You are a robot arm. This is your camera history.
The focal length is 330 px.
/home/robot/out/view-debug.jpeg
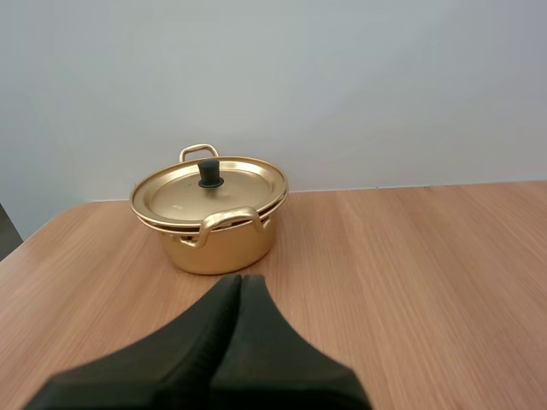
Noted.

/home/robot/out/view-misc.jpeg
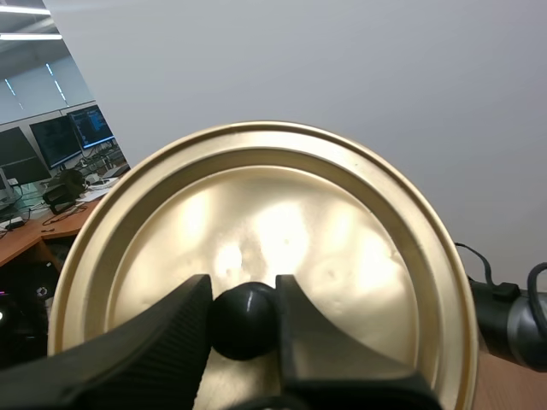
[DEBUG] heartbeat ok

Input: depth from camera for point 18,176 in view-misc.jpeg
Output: around 2.457 m
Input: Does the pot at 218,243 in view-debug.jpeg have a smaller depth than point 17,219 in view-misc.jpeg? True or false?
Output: true
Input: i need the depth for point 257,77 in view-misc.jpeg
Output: around 0.506 m
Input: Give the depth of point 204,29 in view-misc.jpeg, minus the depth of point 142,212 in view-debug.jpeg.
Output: 0.180 m
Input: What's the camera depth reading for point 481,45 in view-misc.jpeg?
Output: around 0.424 m
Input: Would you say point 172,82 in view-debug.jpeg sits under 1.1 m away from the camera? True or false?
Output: true
